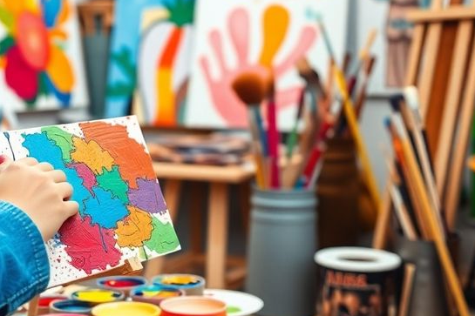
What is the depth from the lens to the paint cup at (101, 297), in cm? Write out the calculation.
Opposite edges: (72, 298), (124, 294)
Real span parallel to the image plane ≈ 7.0 cm
Span in the image = √((124 - 72)² + (298 - 294)²) = 52 px
Focal length ≈ 830 px
Depth = focal length · real span / span in the image = 830 · 7.0 / 52 = 111.7 cm
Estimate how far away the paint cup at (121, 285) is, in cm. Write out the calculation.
Opposite edges: (96, 282), (145, 283)
Real span parallel to the image plane ≈ 7.2 cm
Span in the image = √((145 - 96)² + (283 - 282)²) = 49 px
Depth = focal length · real span / span in the image = 830 · 7.2 / 49 = 122.0 cm
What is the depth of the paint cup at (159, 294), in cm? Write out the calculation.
Opposite edges: (134, 288), (180, 296)
Real span parallel to the image plane ≈ 6.2 cm
Span in the image = √((180 - 134)² + (296 - 288)²) = 47 px
Depth = focal length · real span / span in the image = 830 · 6.2 / 47 = 109.5 cm
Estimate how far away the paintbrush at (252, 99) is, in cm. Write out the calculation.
Opposite edges: (258, 68), (258, 188)
Real span parallel to the image plane ≈ 28.5 cm
Span in the image = 188 - 68 = 120 px
Depth = focal length · real span / span in the image = 830 · 28.5 / 120 = 197.1 cm
